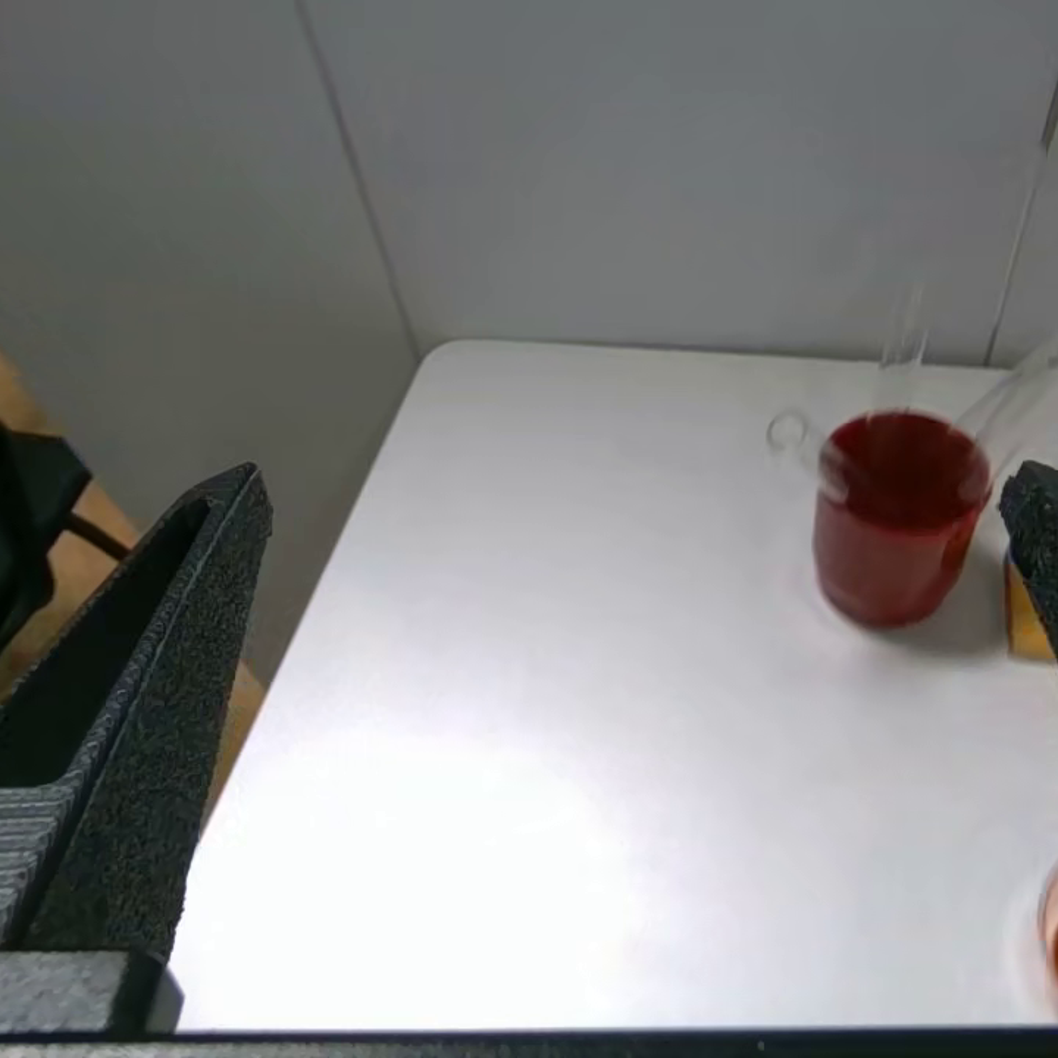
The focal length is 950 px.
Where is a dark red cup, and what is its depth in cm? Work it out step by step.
Location: (905, 468)
Edges: (856, 620), (925, 415)
Size in pixels = √((925 - 856)² + (620 - 415)²) = 216 px
Real size ≈ 11.1 cm
Distance = focal length · real size / size in pixels = 950 · 11.1 / 216 = 48.8 cm
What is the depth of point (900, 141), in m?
0.521
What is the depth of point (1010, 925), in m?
0.410
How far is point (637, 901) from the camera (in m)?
0.439
